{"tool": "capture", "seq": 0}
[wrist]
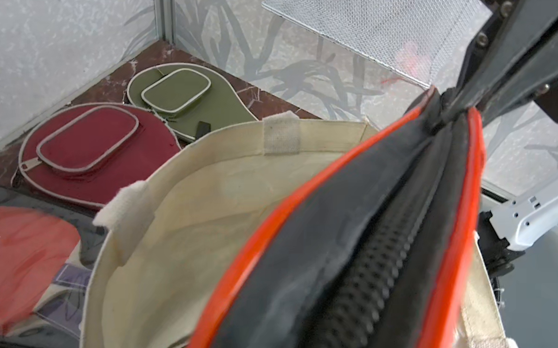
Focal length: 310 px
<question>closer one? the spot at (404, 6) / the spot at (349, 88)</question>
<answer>spot at (404, 6)</answer>
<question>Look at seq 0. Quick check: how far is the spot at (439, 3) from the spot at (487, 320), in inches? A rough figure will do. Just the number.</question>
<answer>21</answer>
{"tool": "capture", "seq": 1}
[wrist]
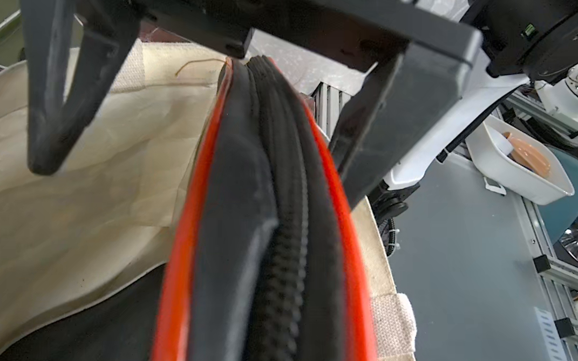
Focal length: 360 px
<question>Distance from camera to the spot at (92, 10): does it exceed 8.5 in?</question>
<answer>no</answer>
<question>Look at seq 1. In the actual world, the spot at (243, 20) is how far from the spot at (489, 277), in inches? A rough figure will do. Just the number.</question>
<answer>29</answer>
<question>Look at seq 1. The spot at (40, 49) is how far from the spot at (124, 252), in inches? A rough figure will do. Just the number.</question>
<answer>13</answer>
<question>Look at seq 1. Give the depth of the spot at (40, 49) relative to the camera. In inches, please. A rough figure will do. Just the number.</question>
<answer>4</answer>
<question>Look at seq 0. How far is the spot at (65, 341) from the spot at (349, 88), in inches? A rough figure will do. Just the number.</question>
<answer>27</answer>
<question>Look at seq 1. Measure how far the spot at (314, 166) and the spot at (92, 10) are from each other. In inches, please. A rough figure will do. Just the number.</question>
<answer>4</answer>
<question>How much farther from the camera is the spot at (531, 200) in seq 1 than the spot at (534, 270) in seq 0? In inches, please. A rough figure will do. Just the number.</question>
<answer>14</answer>
